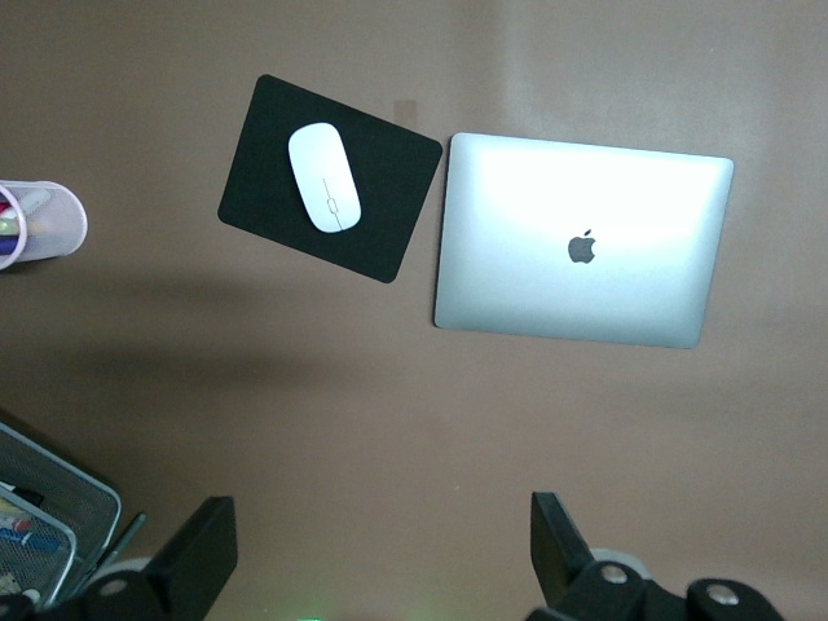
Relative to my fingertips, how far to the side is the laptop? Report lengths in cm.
right: 19.1
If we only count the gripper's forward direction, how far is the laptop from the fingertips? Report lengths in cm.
39.0
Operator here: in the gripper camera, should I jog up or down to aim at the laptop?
up
